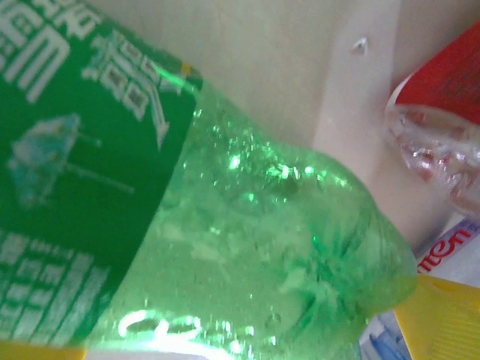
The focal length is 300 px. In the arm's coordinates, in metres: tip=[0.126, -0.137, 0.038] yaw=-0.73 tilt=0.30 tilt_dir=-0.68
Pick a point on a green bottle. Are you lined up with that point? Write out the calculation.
Green bottle: pixel (247, 247)
Going straight down, the gripper lands at: (245, 289)
Offset right in the image ≈ -0.001 m
Offset up in the image ≈ 0.022 m
Image right, in the arm's axes = (cos(yaw), sin(yaw)) = (cos(-0.73), sin(-0.73)) = (0.745, -0.667)
Image up, in the arm's axes = (-sin(yaw), cos(yaw)) = (0.667, 0.745)
Move = offset right · image right + offset up · image up = -0.001 · (0.745, -0.667) + 0.022 · (0.667, 0.745) = (0.014, 0.017) m
Target = tip + move = (0.126, -0.137) + (0.014, 0.017) = (0.140, -0.120) m
Length of the move = √(0.014² + 0.017²) = 0.022 m
Lined up (within 0.02 m)? 0.022 ≥ 0.02, so no
